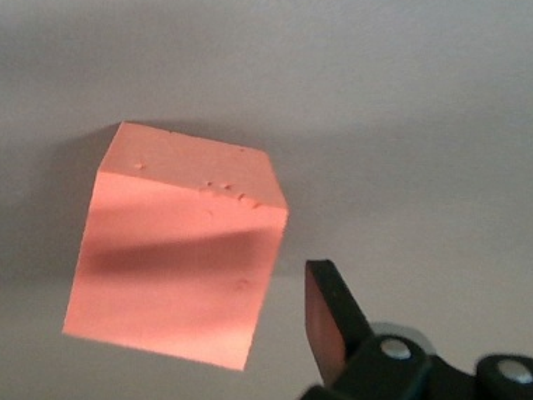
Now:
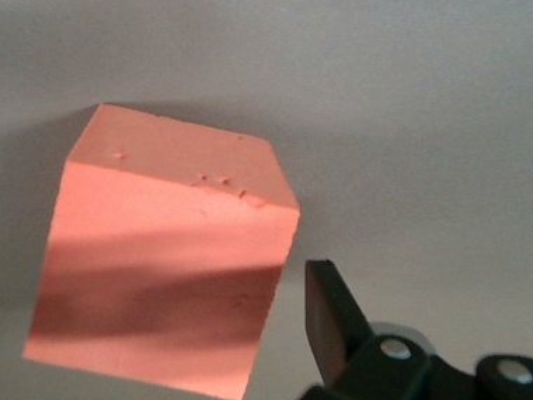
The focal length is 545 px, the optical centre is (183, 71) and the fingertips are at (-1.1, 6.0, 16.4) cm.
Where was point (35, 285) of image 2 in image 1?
[72, 273]
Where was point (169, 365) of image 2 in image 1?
[181, 340]
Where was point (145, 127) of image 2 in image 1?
[160, 141]
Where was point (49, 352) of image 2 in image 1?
[84, 329]
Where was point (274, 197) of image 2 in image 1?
[267, 199]
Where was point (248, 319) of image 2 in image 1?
[247, 300]
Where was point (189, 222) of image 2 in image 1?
[197, 220]
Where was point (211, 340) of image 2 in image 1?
[216, 318]
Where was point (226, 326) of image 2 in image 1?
[229, 306]
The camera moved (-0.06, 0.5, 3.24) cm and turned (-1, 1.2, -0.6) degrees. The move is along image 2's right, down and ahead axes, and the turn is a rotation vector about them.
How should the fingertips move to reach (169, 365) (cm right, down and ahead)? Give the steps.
Same point in image 1: (181, 340)
Lens distortion: small
Without the rotation = (181, 340) rotated by (1, -1.2, 0.6) degrees = (167, 328)
Parallax in y = 328 - 365 = -37 px
Pixels from centre = 328 - 71 = 257 px
Depth = (focal length × move down - pixels from centre × move ahead) / parallax = (545 × 0.5 - 257 × 3.24) / (-37) = (272.5 - 832.68) / (-37) = -560.18 / (-37) = 15.1 cm
Right of the camera = (x - centre x) × depth / focal length = (169 - 183) × 15.1 / 545 = -0.4 cm
Down from the camera = (y - centre y) × depth / focal length = (365 - 71) × 15.1 / 545 = 8.1 cm
Offset = (right, down, depth) - fingertips = (-0.4, 8.1, 15.1) - (-1.1, 6.0, 16.4) = (0.7, 2.1, -1.3) cm
Is that point where the fingertips would close? no
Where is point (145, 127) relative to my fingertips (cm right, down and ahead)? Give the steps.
Same point in image 1: (160, 141)
Lens distortion: small
Without the rotation = (160, 141) rotated by (1, -1.2, 0.6) degrees = (148, 131)
Parallax in y = 131 - 127 = 4 px, too small to triangulate
Depth by eye ≈ 17.6 cm
Right of the camera = (x - centre x) × depth / focal length = (145 - 183) × 17.6 / 545 = -1.2 cm
Down from the camera = (y - centre y) × depth / focal length = (127 - 71) × 17.6 / 545 = 1.8 cm
Offset = (right, down, depth) - fingertips = (-1.2, 1.8, 17.6) - (-1.1, 6.0, 16.4) = (-0.1, -4.2, 1.2) cm
Is that point where the fingertips would close? no
